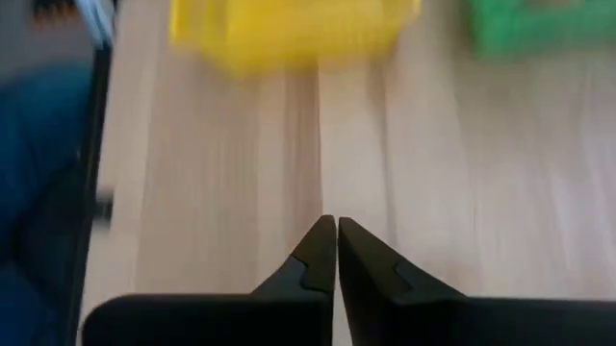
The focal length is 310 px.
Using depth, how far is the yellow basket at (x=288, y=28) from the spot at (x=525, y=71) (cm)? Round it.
That's roughly 15cm.
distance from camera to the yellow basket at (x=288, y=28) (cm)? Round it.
Roughly 19cm from the viewpoint.
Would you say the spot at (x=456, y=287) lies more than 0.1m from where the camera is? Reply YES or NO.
YES
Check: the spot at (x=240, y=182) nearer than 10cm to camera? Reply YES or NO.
NO
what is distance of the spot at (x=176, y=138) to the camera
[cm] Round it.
The depth is 24cm.
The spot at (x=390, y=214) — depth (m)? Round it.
Estimated at 0.20m.
